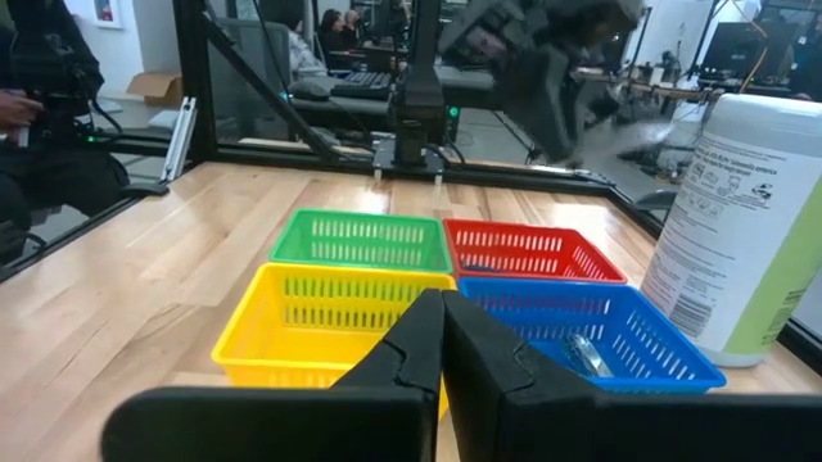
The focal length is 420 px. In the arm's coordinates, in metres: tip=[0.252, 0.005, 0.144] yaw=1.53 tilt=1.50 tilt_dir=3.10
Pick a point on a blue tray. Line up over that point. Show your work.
Blue tray: at (549, 309)
Where the gripper would land: below the image
Error right in the image ≈ 0.119 m
Error up in the image ≈ 0.199 m
Image right, in the arm's axes = (cos(yaw), sin(yaw)) = (cos(1.53), sin(1.53)) = (0.041, 0.999)
Image up, in the arm's axes = (-sin(yaw), cos(yaw)) = (-0.999, 0.041)
Move = error right × image right + error up × image up = 0.119 × (0.041, 0.999) + 0.199 × (-0.999, 0.041) = (-0.194, 0.127) m
Target = tip + move = (0.252, 0.005) + (-0.194, 0.127) = (0.058, 0.132) m
Length of the move = √((-0.194)² + 0.127²) = 0.232 m
Lined up to begin with (within 0.02 m)? 0.232 ≥ 0.02, so no
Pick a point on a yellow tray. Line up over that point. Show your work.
Yellow tray: at (317, 312)
Where the gripper would land: below the image
Error right in the image ≈ -0.072 m
Error up in the image ≈ 0.190 m
Image right, in the arm's axes = (cos(yaw), sin(yaw)) = (cos(1.53), sin(1.53)) = (0.041, 0.999)
Image up, in the arm's axes = (-sin(yaw), cos(yaw)) = (-0.999, 0.041)
Move = error right × image right + error up × image up = -0.072 × (0.041, 0.999) + 0.190 × (-0.999, 0.041) = (-0.193, -0.064) m
Target = tip + move = (0.252, 0.005) + (-0.193, -0.064) = (0.059, -0.059) m
Length of the move = √((-0.193)² + (-0.064)²) = 0.203 m
Lined up to begin with (within 0.02 m)? 0.203 ≥ 0.02, so no
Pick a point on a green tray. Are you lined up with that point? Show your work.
Green tray: at (326, 238)
Where the gripper would land: below the image
Error right in the image ≈ -0.086 m
Error up in the image ≈ 0.306 m
Image right, in the arm's axes = (cos(yaw), sin(yaw)) = (cos(1.53), sin(1.53)) = (0.041, 0.999)
Image up, in the arm's axes = (-sin(yaw), cos(yaw)) = (-0.999, 0.041)
Move = error right × image right + error up × image up = -0.086 × (0.041, 0.999) + 0.306 × (-0.999, 0.041) = (-0.309, -0.073) m
Target = tip + move = (0.252, 0.005) + (-0.309, -0.073) = (-0.057, -0.068) m
Length of the move = √((-0.309)² + (-0.073)²) = 0.318 m
Lined up (within 0.02 m)? 0.318 ≥ 0.02, so no
